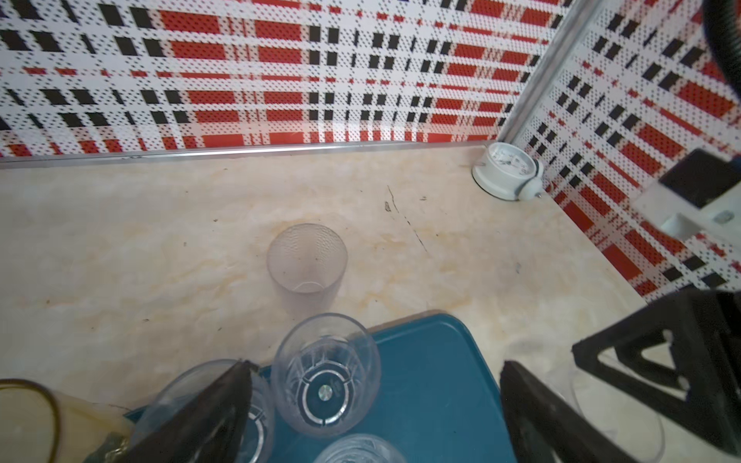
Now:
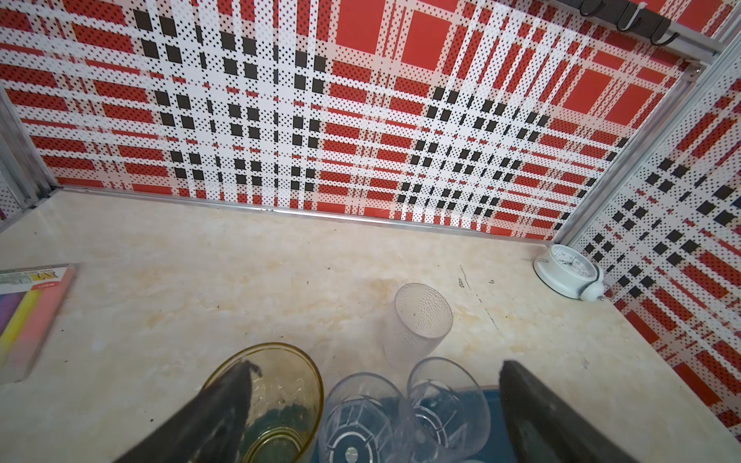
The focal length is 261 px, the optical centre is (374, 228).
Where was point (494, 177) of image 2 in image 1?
[423, 69]
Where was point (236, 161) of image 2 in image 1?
[47, 93]
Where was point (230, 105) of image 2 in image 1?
out of view
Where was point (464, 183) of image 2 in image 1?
[387, 83]
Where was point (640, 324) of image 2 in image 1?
[577, 214]
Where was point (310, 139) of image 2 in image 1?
[147, 42]
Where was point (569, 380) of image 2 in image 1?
[498, 289]
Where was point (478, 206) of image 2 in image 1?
[410, 111]
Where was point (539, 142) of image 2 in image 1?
[470, 11]
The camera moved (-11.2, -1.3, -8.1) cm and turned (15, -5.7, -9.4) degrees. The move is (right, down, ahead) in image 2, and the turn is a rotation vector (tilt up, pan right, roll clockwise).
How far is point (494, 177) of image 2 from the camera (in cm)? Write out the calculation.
In image 1: (423, 69)
Lens distortion: small, but non-square pixels can throw off triangulation
Depth: about 64.7 cm
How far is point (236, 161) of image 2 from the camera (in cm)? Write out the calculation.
In image 1: (47, 93)
Lens distortion: small, but non-square pixels can throw off triangulation
Depth: about 53.1 cm
